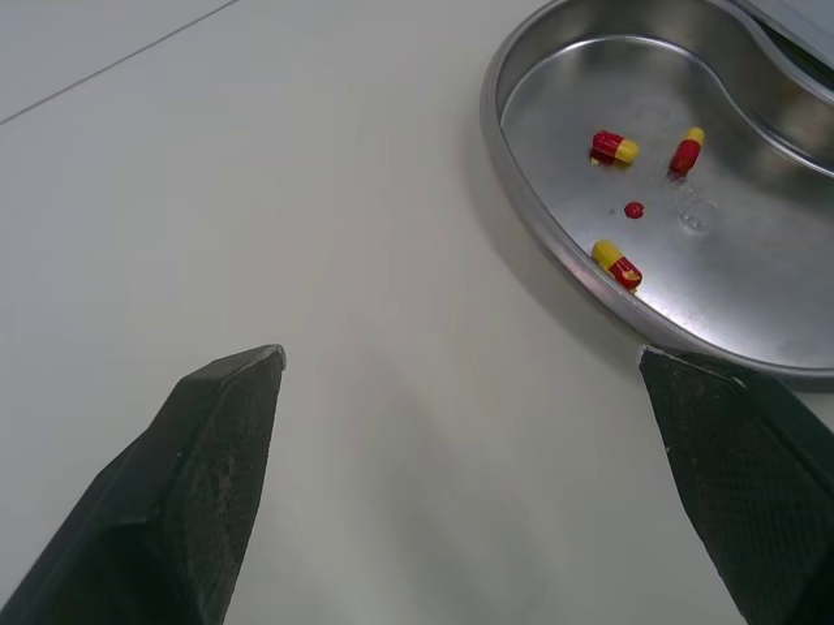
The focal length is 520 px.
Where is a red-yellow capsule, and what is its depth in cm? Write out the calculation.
Location: (606, 254)
Opposite edges: (595, 244), (637, 285)
Size in the image = sqrt((637 - 595)**2 + (285 - 244)**2) = 59 px
True size ~ 2.0 cm
Depth = focal length * true size / size in the image = 520 * 2.0 / 59 = 17.6 cm
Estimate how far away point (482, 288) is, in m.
0.182
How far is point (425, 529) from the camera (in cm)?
14.8
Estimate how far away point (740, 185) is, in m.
0.189
